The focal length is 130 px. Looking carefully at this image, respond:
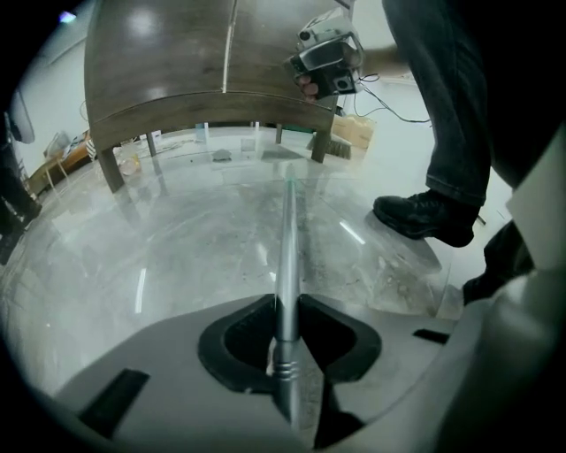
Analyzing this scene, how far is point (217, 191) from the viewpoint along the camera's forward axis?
0.264m

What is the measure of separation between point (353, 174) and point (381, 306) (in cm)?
52.7

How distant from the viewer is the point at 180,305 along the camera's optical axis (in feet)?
0.329

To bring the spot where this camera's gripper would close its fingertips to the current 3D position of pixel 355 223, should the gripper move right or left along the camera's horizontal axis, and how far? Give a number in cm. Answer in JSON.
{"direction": "right", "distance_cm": 13.0}

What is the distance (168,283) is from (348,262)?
0.226m

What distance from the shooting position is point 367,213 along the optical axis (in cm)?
28.2

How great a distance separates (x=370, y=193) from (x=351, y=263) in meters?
0.322

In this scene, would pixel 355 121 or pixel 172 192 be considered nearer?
pixel 172 192

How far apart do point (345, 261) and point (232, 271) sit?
0.147m

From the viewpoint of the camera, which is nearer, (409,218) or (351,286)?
(351,286)

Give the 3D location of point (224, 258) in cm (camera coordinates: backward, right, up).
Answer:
(-15.1, -7.5, -4.0)

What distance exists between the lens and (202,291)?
11.7 centimetres

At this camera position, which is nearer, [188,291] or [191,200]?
[188,291]

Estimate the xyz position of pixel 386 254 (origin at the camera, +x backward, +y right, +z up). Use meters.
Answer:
(-0.191, 0.169, -0.049)

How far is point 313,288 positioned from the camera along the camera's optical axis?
0.139 metres

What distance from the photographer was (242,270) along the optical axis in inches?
5.67

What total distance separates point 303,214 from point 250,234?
0.340 ft

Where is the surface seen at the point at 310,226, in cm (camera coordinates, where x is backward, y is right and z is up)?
(-21.8, 4.1, -0.2)

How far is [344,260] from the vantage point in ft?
0.569

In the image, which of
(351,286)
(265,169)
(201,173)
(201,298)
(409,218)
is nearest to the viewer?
(201,298)

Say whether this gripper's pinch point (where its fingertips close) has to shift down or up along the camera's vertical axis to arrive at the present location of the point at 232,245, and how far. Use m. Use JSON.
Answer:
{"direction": "up", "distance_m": 0.027}

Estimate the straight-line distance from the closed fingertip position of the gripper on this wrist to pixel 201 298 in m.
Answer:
0.096

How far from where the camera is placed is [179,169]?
0.344 meters

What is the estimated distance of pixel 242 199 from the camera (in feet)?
0.824

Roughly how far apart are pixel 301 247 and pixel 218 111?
0.403 m

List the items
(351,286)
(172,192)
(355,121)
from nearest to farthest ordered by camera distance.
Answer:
(351,286) → (172,192) → (355,121)

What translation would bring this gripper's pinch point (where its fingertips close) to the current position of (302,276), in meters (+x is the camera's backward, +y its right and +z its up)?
(-0.040, 0.012, -0.007)
